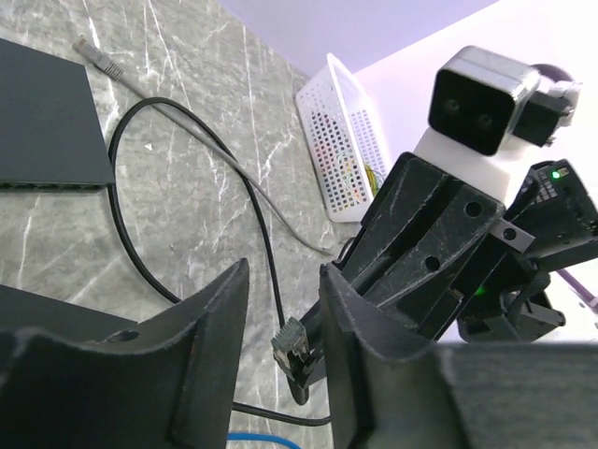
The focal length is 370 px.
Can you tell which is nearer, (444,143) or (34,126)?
(444,143)

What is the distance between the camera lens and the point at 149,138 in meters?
0.366

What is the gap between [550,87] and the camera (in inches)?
6.36

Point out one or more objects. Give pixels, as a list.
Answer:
- black cable (267, 236)
- small clear plastic plug (288, 339)

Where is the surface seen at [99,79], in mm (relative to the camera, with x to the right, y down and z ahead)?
(-181, -134, 331)

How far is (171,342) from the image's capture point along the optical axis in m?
0.069

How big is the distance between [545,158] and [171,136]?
28.59 inches

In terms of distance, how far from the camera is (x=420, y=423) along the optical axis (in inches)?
1.48

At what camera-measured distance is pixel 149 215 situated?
0.338 meters

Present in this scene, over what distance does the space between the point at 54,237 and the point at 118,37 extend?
0.746 ft

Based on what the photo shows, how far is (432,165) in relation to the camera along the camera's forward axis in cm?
19.3

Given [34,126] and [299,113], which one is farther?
[299,113]

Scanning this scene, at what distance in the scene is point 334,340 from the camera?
3.55 inches

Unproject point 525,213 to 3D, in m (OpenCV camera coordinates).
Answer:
(0.145, -0.008, 0.231)

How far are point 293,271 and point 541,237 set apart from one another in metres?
0.358

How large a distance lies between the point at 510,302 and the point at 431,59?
0.728m

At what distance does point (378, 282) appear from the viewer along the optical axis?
169 mm

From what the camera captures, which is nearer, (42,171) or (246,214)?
(42,171)
